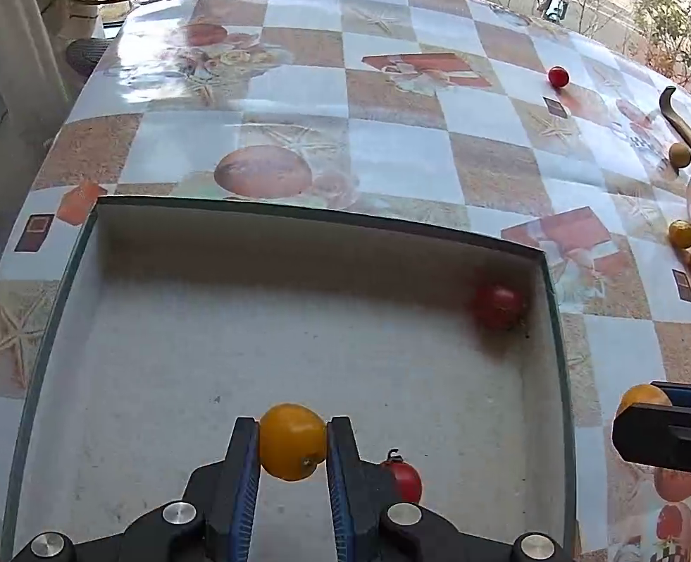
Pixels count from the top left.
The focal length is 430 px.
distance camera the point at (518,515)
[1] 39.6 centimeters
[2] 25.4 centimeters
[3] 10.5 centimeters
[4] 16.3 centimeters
4
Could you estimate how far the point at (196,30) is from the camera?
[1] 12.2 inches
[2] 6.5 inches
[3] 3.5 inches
1
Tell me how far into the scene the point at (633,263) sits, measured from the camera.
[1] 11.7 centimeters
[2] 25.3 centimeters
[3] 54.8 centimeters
2
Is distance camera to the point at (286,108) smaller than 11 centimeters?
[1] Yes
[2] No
2
